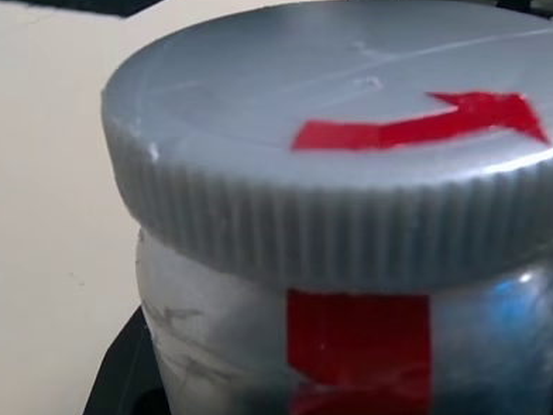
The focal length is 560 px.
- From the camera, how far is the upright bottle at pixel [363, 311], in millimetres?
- About 61 mm from the camera.
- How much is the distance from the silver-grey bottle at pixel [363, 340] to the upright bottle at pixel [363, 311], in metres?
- Roughly 0.003 m in a straight line.
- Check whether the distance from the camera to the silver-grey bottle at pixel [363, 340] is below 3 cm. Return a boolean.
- false
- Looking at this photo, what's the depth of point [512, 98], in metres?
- Depth: 0.063 m.
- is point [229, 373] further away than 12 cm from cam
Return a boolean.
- false
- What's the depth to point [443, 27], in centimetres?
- Point [443, 27] sits about 8.3 cm away.
